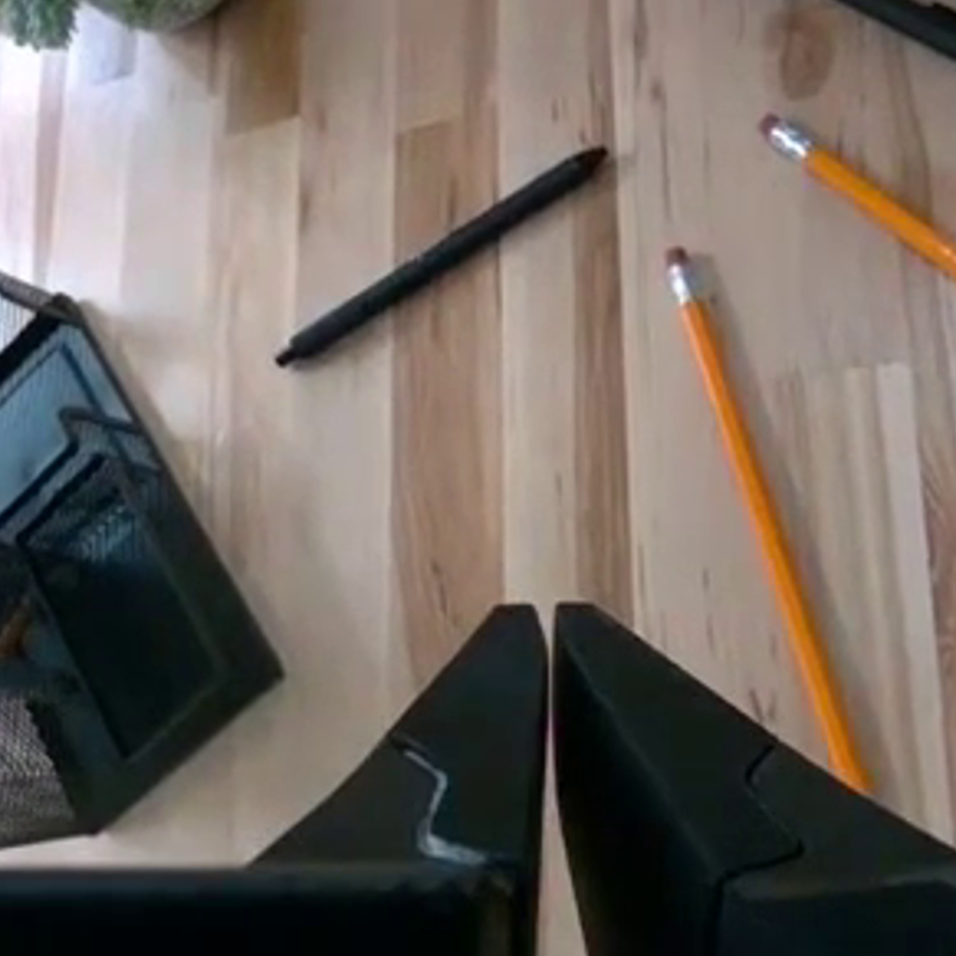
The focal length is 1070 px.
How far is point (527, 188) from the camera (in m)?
0.373
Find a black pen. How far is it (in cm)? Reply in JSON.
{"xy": [560, 182], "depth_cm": 37.0}
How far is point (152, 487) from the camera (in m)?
0.414
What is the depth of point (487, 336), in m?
0.378
